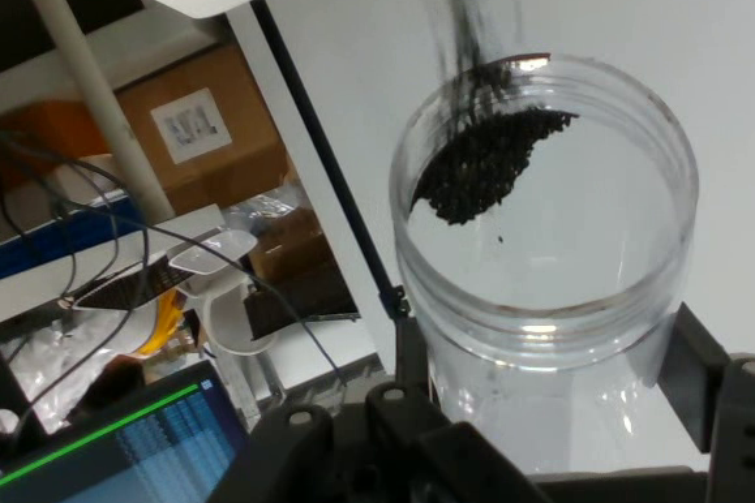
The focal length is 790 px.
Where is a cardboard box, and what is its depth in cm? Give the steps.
Location: (201, 121)
Opposite edges: (175, 65), (237, 201)
Size in pixels = sqrt((237 - 175)**2 + (201 - 65)**2) = 149 px
True size ~ 24.0 cm
Distance = focal length * true size / size in pixels = 790 * 24.0 / 149 = 127.2 cm
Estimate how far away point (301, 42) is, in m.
1.063
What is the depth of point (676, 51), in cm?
98.0
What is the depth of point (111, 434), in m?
1.012
